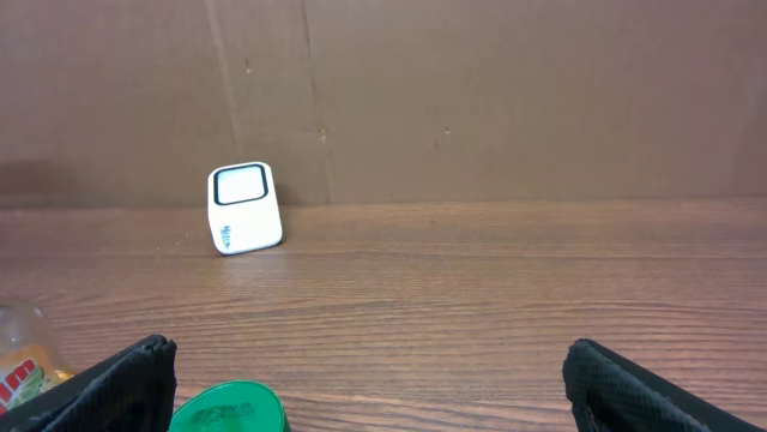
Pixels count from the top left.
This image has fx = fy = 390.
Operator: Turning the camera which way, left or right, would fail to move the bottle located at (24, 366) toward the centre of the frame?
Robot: right
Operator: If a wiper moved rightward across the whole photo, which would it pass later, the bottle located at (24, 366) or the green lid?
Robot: the green lid
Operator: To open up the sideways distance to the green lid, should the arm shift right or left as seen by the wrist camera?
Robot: right
